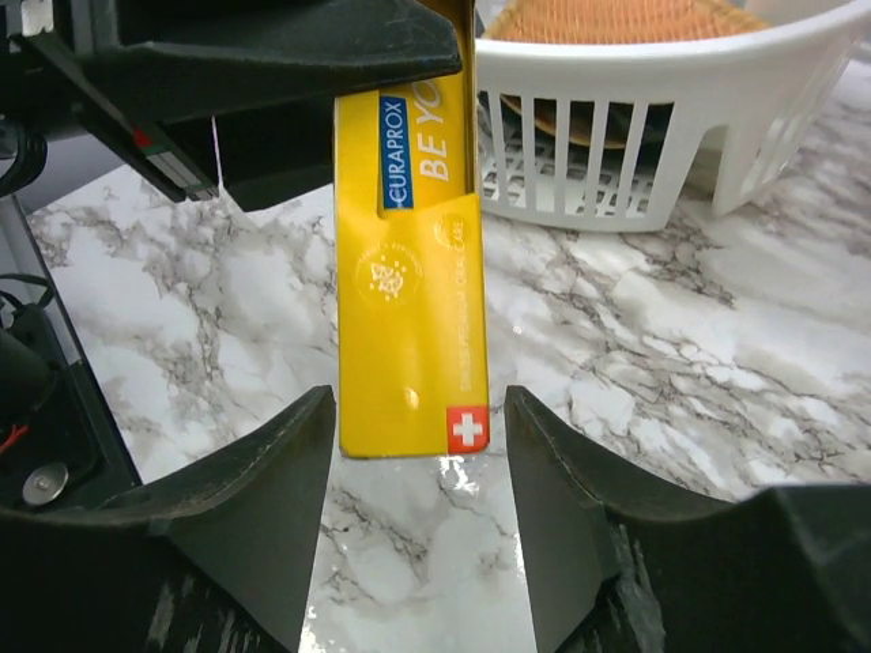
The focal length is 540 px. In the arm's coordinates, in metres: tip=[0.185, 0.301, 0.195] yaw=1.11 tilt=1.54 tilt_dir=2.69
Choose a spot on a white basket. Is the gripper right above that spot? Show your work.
White basket: at (745, 94)
Spot straight below the gripper: (417, 400)
Gap right in the image: about 0.173 m
Gap up in the image: about 0.207 m
Image right, in the arm's axes = (cos(yaw), sin(yaw)) = (cos(1.11), sin(1.11)) = (0.445, 0.896)
Image up, in the arm's axes = (-sin(yaw), cos(yaw)) = (-0.896, 0.445)
Move = gap right * image right + gap up * image up = 0.173 * (0.445, 0.896) + 0.207 * (-0.896, 0.445) = (-0.108, 0.247) m
Target = tip + move = (0.185, 0.301) + (-0.108, 0.247) = (0.077, 0.548) m
Distance to move = sqrt((-0.108)^2 + 0.247^2) = 0.270 m
Lined up (within 0.02 m)? 0.270 >= 0.02, so no
